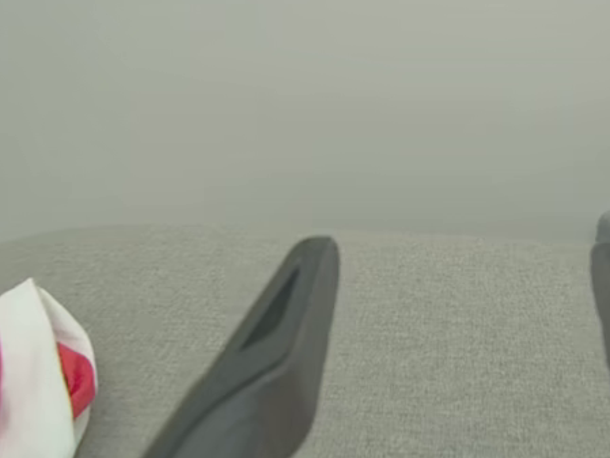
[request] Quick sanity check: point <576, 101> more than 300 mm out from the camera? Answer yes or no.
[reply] Yes
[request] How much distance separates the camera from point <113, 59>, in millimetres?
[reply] The camera is 768 mm from point <113, 59>.
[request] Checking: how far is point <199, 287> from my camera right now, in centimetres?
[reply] Point <199, 287> sits about 40.4 cm away.
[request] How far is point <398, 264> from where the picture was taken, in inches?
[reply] Estimated at 16.0 in.
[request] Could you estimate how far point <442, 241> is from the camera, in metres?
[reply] Roughly 0.431 m.
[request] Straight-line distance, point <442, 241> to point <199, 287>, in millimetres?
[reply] I get 150 mm.
